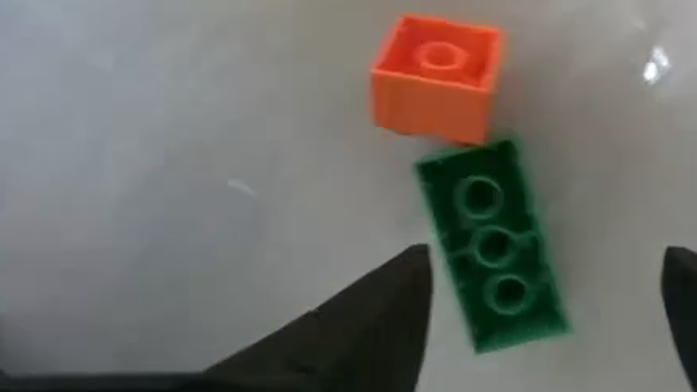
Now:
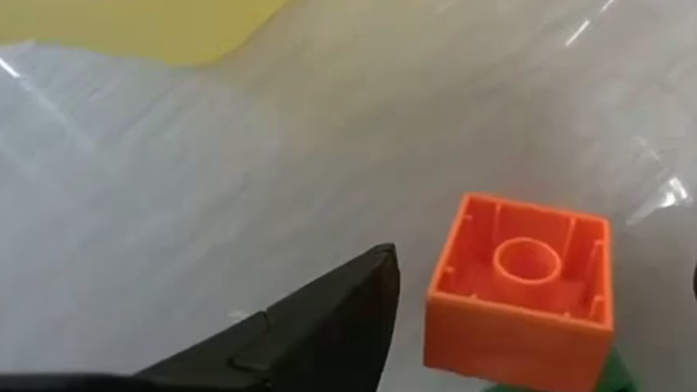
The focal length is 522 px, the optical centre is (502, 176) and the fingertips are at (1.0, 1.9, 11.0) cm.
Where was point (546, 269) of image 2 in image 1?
[454, 60]
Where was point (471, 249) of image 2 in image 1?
[403, 47]
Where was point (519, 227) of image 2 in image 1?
[439, 35]
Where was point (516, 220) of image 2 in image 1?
[437, 31]
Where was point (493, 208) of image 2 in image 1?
[425, 20]
